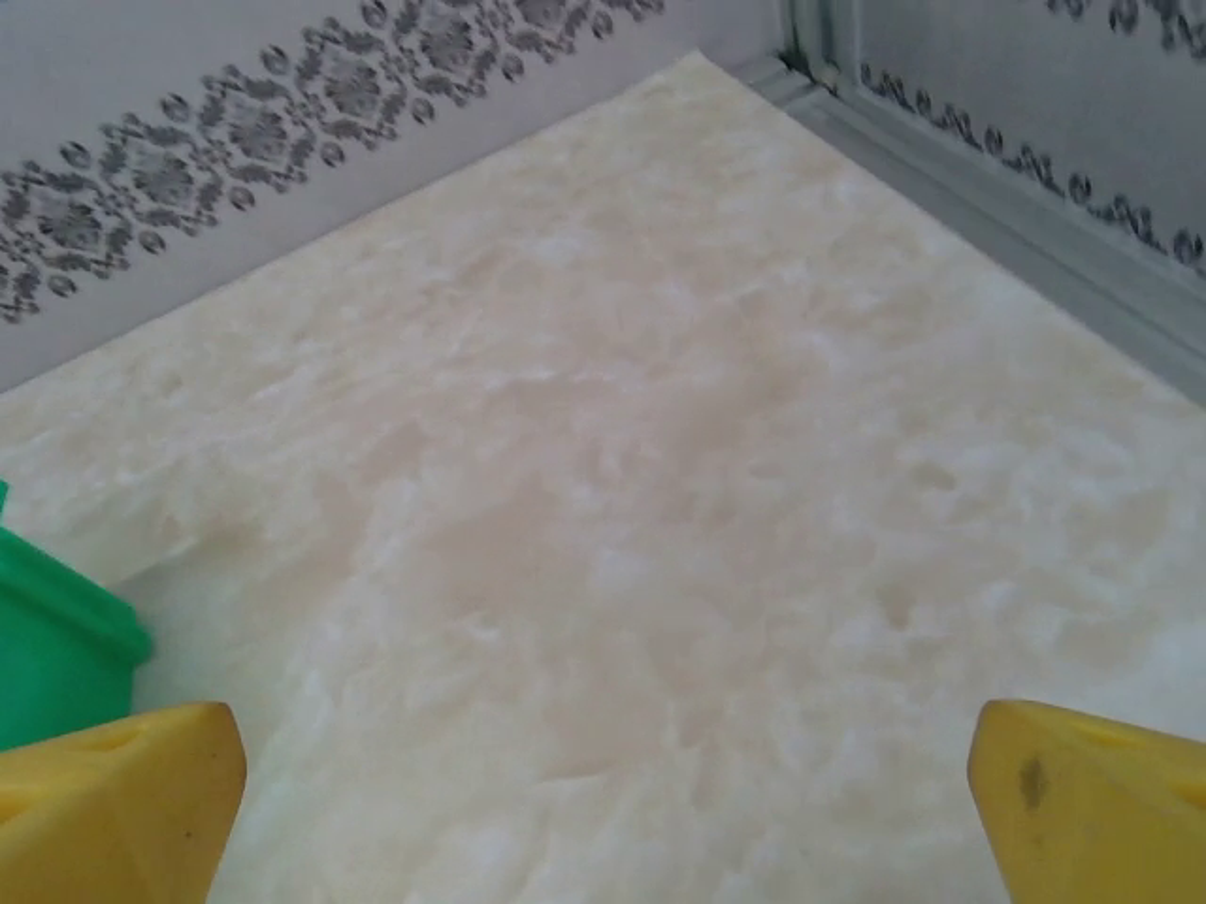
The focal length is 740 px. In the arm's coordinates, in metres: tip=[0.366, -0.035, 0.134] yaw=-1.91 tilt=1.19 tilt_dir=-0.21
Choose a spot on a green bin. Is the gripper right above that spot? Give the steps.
Green bin: pixel (59, 652)
Going straight down, the gripper lands: below the image
Error right in the image ≈ -0.221 m
Error up in the image ≈ 0.083 m
Image right, in the arm's axes = (cos(yaw), sin(yaw)) = (cos(-1.91), sin(-1.91)) = (-0.333, -0.943)
Image up, in the arm's axes = (-sin(yaw), cos(yaw)) = (0.943, -0.333)
Move = error right × image right + error up × image up = -0.221 × (-0.333, -0.943) + 0.083 × (0.943, -0.333) = (0.152, 0.181) m
New position = tip + move = (0.366, -0.035) + (0.152, 0.181) = (0.518, 0.146) m
Length of the move = √(0.152² + 0.181²) = 0.236 m
Lined up (within 0.02 m)? 0.236 ≥ 0.02, so no
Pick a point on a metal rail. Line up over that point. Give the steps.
Metal rail: pixel (1016, 208)
Going straight down, the gripper lands: below the image
Error right in the image ≈ 0.154 m
Error up in the image ≈ 0.270 m
Image right, in the arm's axes = (cos(yaw), sin(yaw)) = (cos(-1.91), sin(-1.91)) = (-0.333, -0.943)
Image up, in the arm's axes = (-sin(yaw), cos(yaw)) = (0.943, -0.333)
Move = error right × image right + error up × image up = 0.154 × (-0.333, -0.943) + 0.270 × (0.943, -0.333) = (0.203, -0.235) m
New position = tip + move = (0.366, -0.035) + (0.203, -0.235) = (0.569, -0.270) m
Length of the move = √(0.203² + (-0.235)²) = 0.311 m
Lined up already (within 0.02 m)? 0.311 ≥ 0.02, so no
